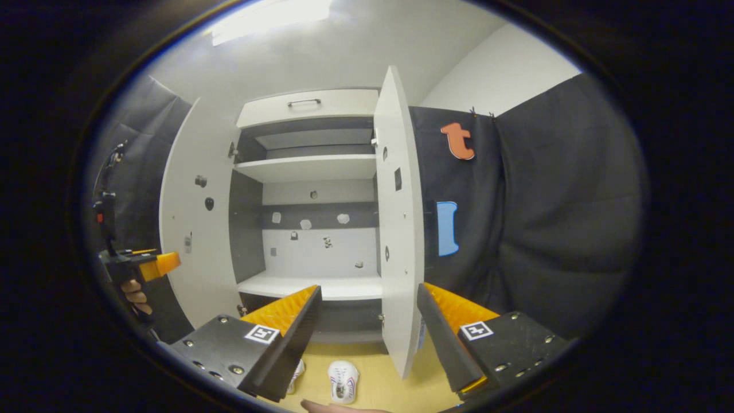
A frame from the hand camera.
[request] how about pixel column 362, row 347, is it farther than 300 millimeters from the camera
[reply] Yes.
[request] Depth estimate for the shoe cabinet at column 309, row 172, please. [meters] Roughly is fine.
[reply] Approx. 0.65 meters.
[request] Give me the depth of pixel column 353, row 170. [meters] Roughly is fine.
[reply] Approx. 0.67 meters.
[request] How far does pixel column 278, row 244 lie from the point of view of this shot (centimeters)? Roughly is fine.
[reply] Approx. 72 centimeters.
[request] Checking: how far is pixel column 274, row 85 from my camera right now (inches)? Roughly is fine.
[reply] Approx. 55 inches.
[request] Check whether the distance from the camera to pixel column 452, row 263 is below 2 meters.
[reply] Yes.
